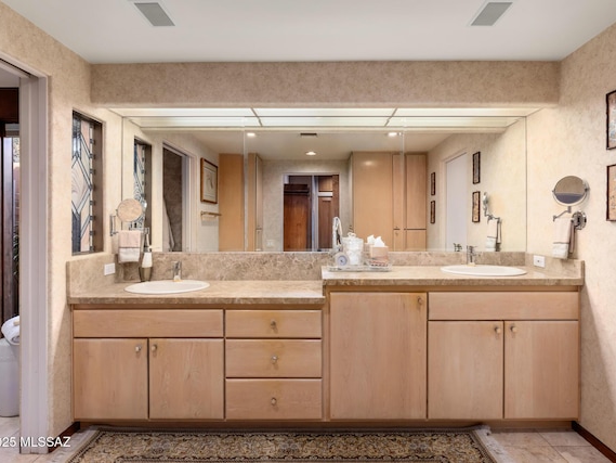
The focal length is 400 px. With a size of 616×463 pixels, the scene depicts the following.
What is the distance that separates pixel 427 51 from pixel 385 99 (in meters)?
0.35

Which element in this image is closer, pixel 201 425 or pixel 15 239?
pixel 201 425

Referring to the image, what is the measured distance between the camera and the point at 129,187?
295cm

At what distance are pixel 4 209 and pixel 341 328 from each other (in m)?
2.64

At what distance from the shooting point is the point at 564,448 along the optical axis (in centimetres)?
217

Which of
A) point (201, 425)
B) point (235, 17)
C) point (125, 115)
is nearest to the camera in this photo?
point (235, 17)

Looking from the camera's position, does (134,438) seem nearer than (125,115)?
Yes

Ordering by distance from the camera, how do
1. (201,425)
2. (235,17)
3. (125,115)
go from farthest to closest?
1. (125,115)
2. (201,425)
3. (235,17)

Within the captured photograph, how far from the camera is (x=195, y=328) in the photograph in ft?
7.61

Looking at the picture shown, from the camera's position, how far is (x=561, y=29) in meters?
2.08

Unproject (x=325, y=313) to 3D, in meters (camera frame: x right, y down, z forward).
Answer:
(0.10, 0.47, 2.32)

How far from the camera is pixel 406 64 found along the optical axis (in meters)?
2.50

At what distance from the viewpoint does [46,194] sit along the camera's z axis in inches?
87.5

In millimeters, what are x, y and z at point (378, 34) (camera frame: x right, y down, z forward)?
(382, -1065, 2163)

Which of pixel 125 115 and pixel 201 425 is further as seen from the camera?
pixel 125 115

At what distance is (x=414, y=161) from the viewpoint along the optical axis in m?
2.86

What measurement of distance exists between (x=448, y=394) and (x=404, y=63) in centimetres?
201

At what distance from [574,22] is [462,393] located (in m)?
2.07

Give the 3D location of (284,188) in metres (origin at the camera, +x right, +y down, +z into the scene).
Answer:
(-0.17, -0.31, 2.90)

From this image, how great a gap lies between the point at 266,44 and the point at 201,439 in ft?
7.48

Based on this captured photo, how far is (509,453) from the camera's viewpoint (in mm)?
2125

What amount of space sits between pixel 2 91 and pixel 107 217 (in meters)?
1.25

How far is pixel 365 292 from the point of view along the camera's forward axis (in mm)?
2317
